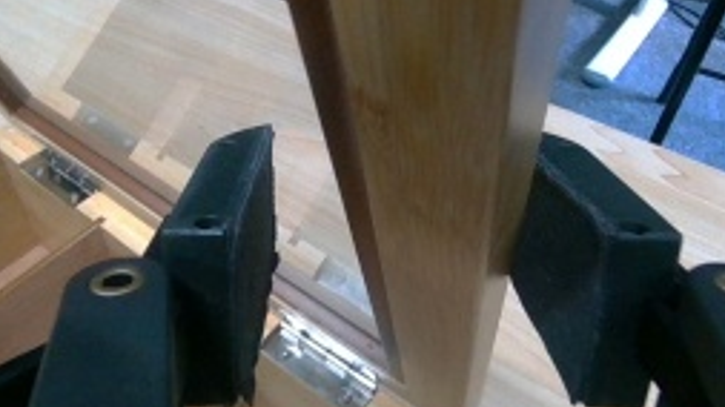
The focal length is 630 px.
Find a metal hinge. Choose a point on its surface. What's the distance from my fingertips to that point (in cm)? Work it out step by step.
Where the fingertips would meet: pixel (377, 187), depth ≈ 11.2 cm
Metal hinge: pixel (296, 345), depth ≈ 20.3 cm
Forward = object depth - fingertip depth = 20.3 - 11.2 = 9.1 cm
Right of the fingertips ≈ -1.9 cm
Down from the fingertips ≈ 5.7 cm
Total distance = sqrt(forward^2 + right^2 + down^2) = sqrt(9.1^2 + (-1.9)^2 + 5.7^2) = 10.9 cm
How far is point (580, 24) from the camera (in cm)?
169.5
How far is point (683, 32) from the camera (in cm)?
166.5
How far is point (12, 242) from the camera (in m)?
0.30
